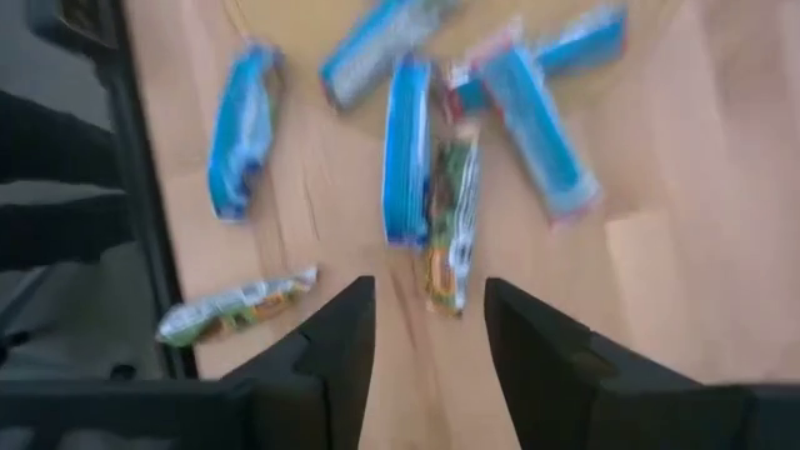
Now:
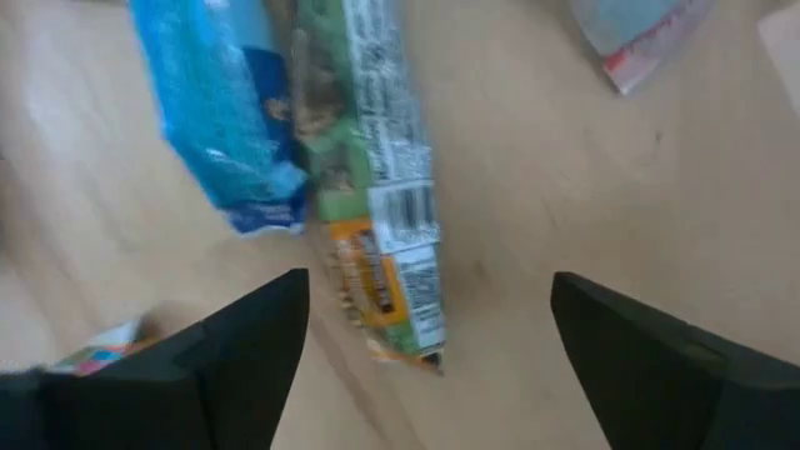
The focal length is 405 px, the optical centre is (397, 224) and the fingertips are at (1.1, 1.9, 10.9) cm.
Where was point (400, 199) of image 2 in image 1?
[461, 246]
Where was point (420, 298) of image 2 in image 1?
[460, 287]
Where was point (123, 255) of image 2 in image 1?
[314, 239]
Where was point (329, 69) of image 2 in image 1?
[449, 191]
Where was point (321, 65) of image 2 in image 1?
[447, 190]
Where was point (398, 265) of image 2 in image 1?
[455, 272]
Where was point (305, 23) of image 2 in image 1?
[448, 173]
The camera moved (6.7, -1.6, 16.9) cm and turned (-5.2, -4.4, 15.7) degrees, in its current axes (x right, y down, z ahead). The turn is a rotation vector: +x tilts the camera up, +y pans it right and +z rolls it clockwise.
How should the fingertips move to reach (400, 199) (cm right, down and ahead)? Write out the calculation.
Same point in image 1: (461, 246)
Lens distortion: small
Corrected for the turn = (461, 246) rotated by (5.2, 4.4, -15.7) degrees = (492, 187)
Shift in x = 492 - 400 = 92 px
Pixels from centre = 492 - 397 = 95 px
Depth = (focal length * move right - pixels from centre * move ahead) / shift = (405 * 6.7 - 95 * 16.9) / 92 = (2713.5 - 1605.5) / 92 = 1108 / 92 = 12.0 cm
Right of the camera = (x - centre x) * depth / focal length = (400 - 397) * 12.0 / 405 = 0.1 cm
Down from the camera = (y - centre y) * depth / focal length = (199 - 224) * 12.0 / 405 = -0.7 cm
Offset = (right, down, depth) - fingertips = (0.1, -0.7, 12.0) - (1.1, 1.9, 10.9) = (-1.0, -2.6, 1.1) cm
Between the fingers? no
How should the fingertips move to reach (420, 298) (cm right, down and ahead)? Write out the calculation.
Same point in image 1: (460, 287)
Lens distortion: small
Corrected for the turn = (460, 287) rotated by (5.2, 4.4, -15.7) degrees = (501, 227)
Shift in x = 501 - 420 = 81 px
Pixels from centre = 501 - 397 = 104 px
Depth = (focal length * move right - pixels from centre * move ahead) / shift = (405 * 6.7 - 104 * 16.9) / 81 = (2713.5 - 1757.6) / 81 = 955.9 / 81 = 11.8 cm
Right of the camera = (x - centre x) * depth / focal length = (420 - 397) * 11.8 / 405 = 0.7 cm
Down from the camera = (y - centre y) * depth / focal length = (298 - 224) * 11.8 / 405 = 2.2 cm
Offset = (right, down, depth) - fingertips = (0.7, 2.2, 11.8) - (1.1, 1.9, 10.9) = (-0.4, 0.3, 0.9) cm
Between the fingers? maybe
